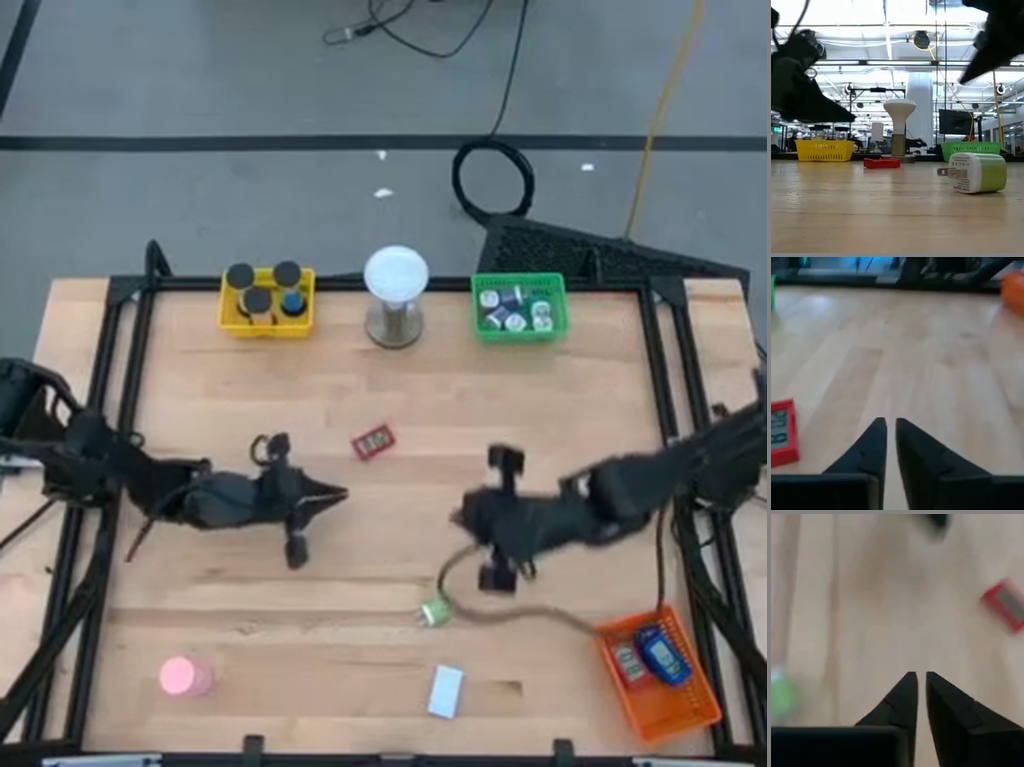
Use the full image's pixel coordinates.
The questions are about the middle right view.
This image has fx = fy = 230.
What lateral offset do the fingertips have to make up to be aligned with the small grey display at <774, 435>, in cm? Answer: Left: 8.7 centimetres.
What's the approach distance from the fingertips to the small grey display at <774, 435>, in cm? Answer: Approximately 6.3 centimetres.
